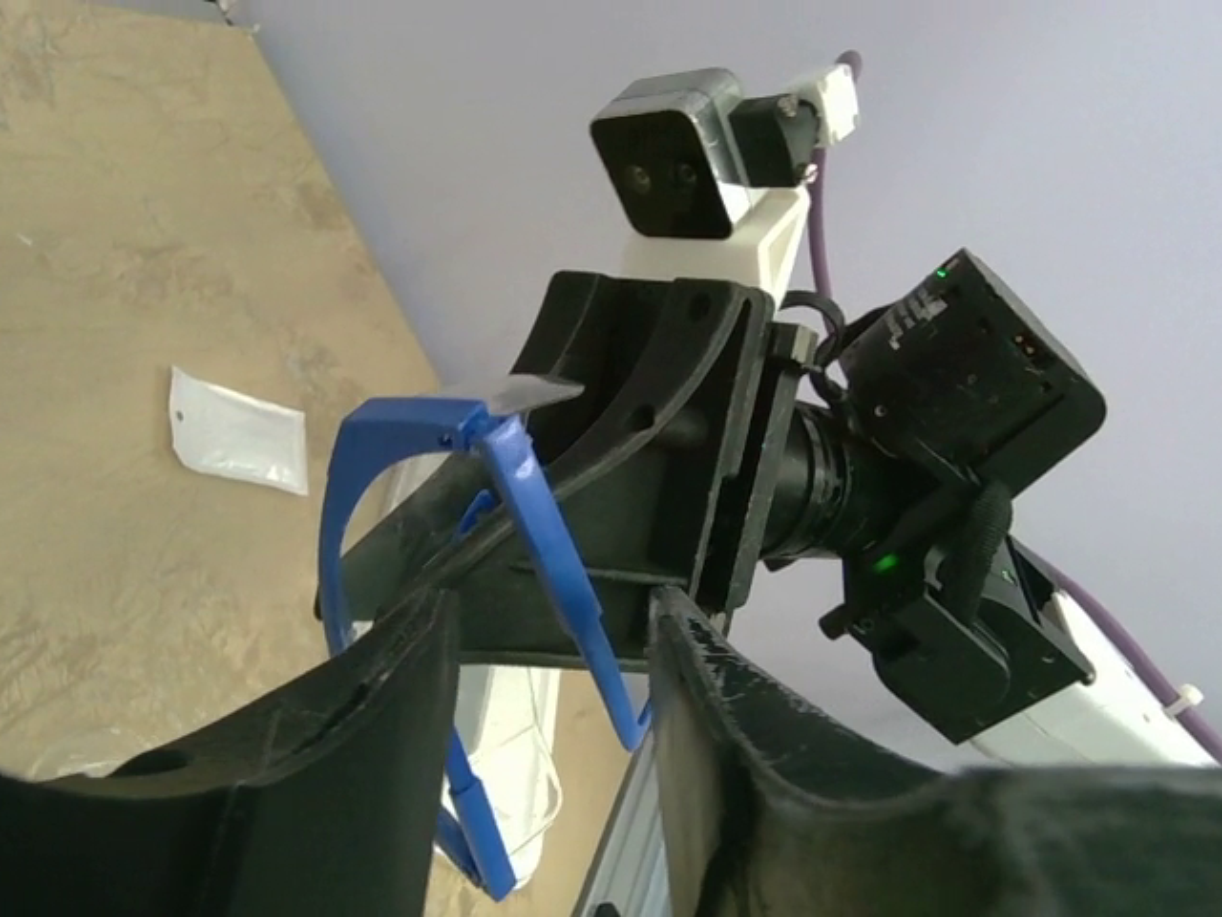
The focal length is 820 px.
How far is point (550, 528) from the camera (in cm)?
14.7
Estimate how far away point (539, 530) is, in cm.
14.6
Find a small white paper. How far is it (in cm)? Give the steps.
Location: (235, 430)
Endpoints: (168, 413), (307, 462)
Size in the image = sqrt((307 - 168)^2 + (462 - 413)^2) = 147 px
Physical size ≈ 9.2 cm
Depth = focal length * physical size / size in the image = 820 * 9.2 / 147 = 51.3 cm
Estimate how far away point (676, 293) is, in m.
0.214
